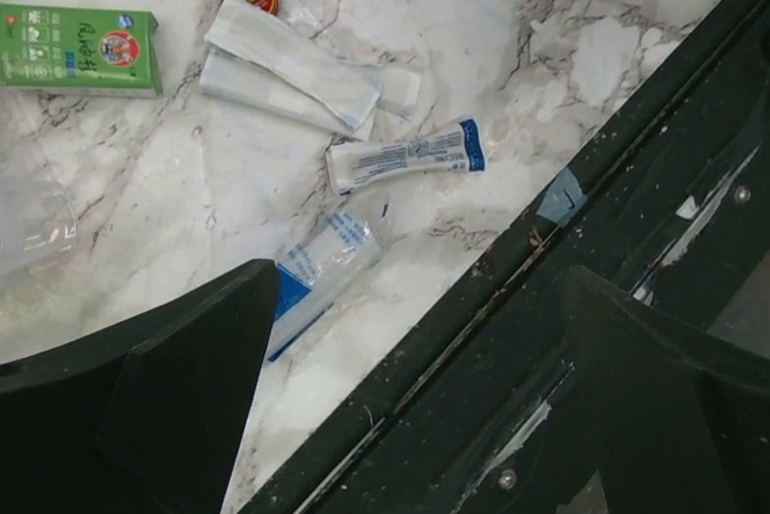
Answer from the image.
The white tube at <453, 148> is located 0.147 m from the end effector's fingertips.
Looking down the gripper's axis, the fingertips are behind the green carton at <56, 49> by 0.110 m.
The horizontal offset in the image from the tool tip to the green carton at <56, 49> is 0.151 m left.
